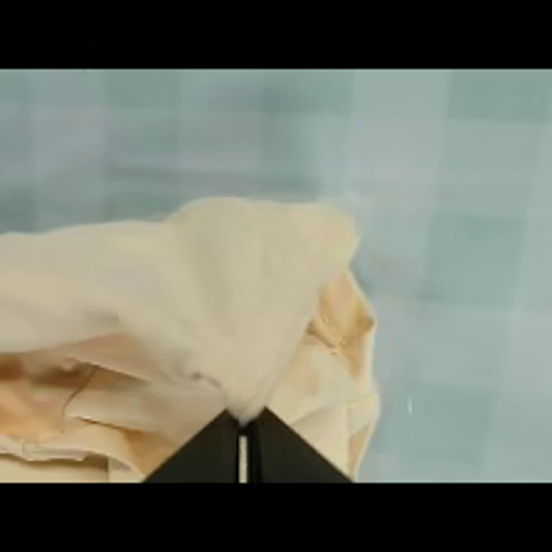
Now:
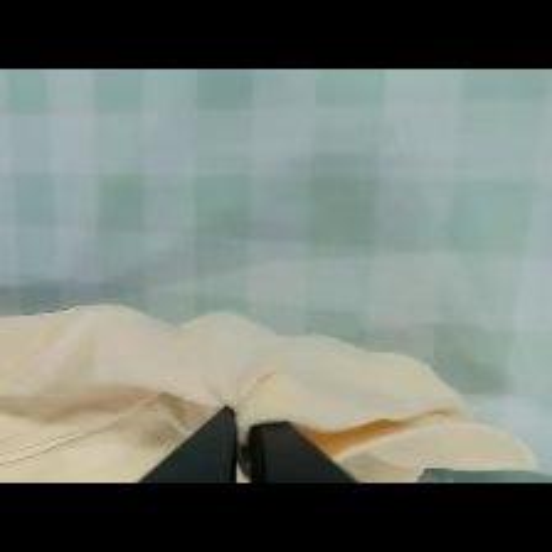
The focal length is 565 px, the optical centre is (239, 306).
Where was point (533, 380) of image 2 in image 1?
[516, 448]
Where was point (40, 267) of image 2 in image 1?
out of view
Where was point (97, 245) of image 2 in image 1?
out of view
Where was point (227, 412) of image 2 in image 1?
on the gripper
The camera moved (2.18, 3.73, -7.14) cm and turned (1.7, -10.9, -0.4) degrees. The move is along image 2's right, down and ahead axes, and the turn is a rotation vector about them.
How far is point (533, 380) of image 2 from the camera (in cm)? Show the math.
Match in image 1: (516, 448)
Lens distortion: small
With the camera's turn undone = (516, 448) rotated by (-1.7, 10.9, 0.4) degrees = (667, 488)
Disparity in x = 667 - 533 = 134 px
Pixels from centre = 667 - 239 = 428 px
Depth = (focal length * move right - pixels from centre * move ahead) / disparity = (565 * 2.18 - 428 * (-7.14)) / 134 = (1231.7 - (-3055.92)) / 134 = 4287.62 / 134 = 32.0 cm
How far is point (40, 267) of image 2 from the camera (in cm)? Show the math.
Match in image 1: out of view, so can't triangulate
Depth by eye: about 45.0 cm
